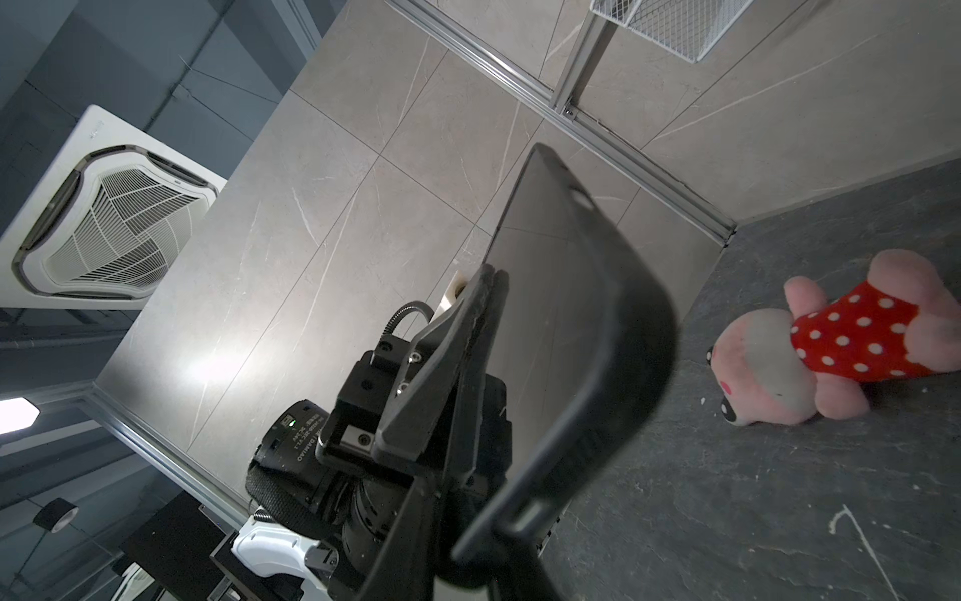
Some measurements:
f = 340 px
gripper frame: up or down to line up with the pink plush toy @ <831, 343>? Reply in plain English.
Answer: In the end effector's frame, pointing straight at the pink plush toy @ <831, 343> requires the gripper to move down.
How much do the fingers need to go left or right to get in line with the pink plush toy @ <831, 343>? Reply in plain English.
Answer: Centering the tool tip on the pink plush toy @ <831, 343> calls for a sideways translation of 0.328 metres to the right.
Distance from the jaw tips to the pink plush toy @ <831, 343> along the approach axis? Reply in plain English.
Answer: Ignoring sideways offset, the pink plush toy @ <831, 343> is ahead of the fingertips along the tool axis by 0.193 metres.
